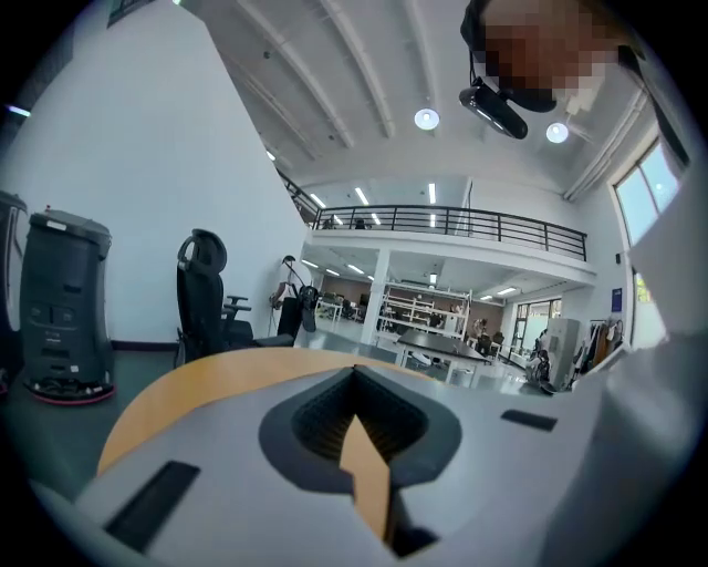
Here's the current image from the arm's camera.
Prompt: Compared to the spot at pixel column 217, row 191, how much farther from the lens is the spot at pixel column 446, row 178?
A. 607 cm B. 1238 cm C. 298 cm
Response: C.

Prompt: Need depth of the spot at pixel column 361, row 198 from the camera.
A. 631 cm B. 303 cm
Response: A.

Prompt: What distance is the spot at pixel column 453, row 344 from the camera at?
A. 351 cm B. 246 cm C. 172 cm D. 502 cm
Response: C.

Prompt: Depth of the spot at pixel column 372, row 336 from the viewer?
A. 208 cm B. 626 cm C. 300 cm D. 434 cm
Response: D.

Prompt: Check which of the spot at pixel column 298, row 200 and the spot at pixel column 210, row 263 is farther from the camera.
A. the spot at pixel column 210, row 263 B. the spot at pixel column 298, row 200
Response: B.

